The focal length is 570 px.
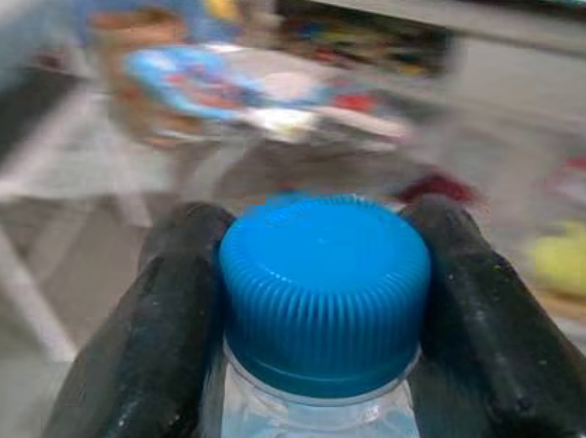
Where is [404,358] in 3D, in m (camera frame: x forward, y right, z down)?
(0.077, 0.015, 0.018)

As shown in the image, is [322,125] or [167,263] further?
[322,125]

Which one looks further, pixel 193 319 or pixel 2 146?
pixel 2 146

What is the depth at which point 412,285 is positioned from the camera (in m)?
0.074

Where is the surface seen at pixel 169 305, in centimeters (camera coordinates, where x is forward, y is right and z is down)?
(6.4, -1.4, 1.0)

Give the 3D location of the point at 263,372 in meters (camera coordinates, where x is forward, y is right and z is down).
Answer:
(0.078, -0.004, 0.021)

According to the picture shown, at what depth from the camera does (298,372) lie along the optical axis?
75 millimetres

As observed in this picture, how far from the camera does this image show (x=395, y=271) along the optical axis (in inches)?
2.92

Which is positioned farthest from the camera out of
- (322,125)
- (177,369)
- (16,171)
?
(322,125)

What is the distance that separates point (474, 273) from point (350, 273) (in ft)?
0.049

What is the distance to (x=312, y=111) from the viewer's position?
3.985 feet

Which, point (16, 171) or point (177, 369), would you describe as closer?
point (177, 369)

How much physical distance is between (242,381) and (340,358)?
18 mm

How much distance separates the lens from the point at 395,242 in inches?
3.12

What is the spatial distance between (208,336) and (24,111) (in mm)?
997

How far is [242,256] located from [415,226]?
1.02 inches

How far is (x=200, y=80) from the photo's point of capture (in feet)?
4.420

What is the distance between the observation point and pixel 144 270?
71mm

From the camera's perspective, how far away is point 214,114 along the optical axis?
1130 mm

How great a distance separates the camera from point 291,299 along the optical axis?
7.0cm

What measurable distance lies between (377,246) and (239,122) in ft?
3.632

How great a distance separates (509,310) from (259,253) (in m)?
0.031

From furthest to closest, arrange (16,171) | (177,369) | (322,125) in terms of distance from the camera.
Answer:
(322,125)
(16,171)
(177,369)
